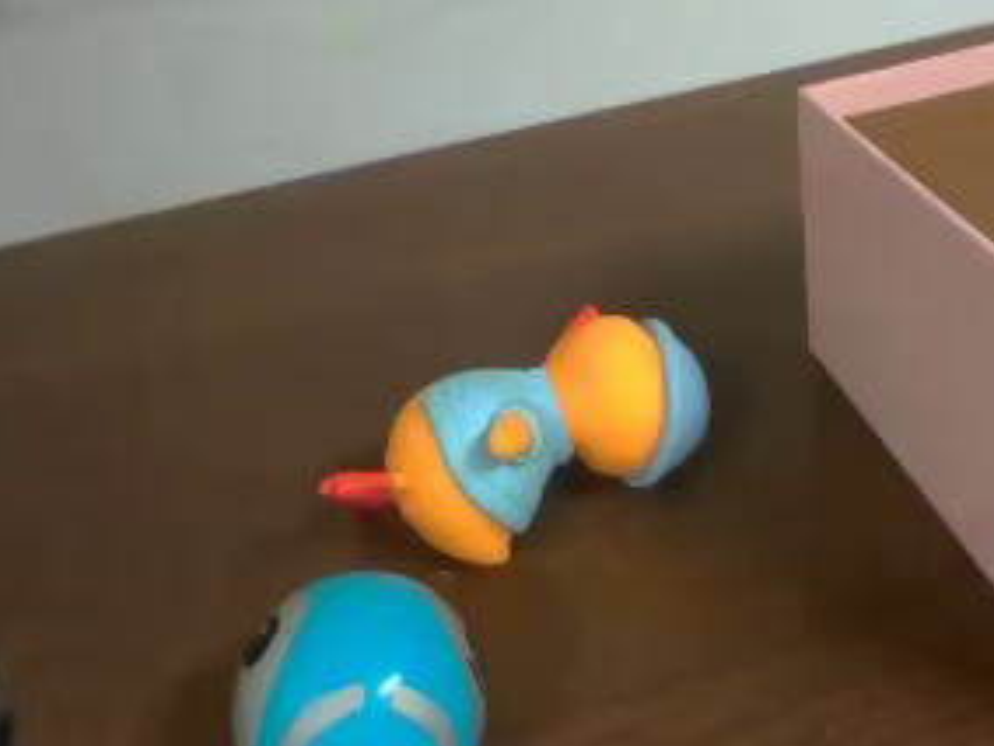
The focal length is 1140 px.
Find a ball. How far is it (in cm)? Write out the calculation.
Position in the image: (358, 698)
Opposite edges: (232, 703), (484, 703)
Span in the image = 484 - 232 = 252 px
Physical span ≈ 5.8 cm
Depth = focal length · physical span / span in the image = 1140 · 5.8 / 252 = 26.2 cm
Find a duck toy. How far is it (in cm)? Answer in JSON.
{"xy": [537, 432], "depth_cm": 32.9}
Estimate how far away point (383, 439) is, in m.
0.414
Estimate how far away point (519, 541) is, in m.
0.356
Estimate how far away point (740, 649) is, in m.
0.307
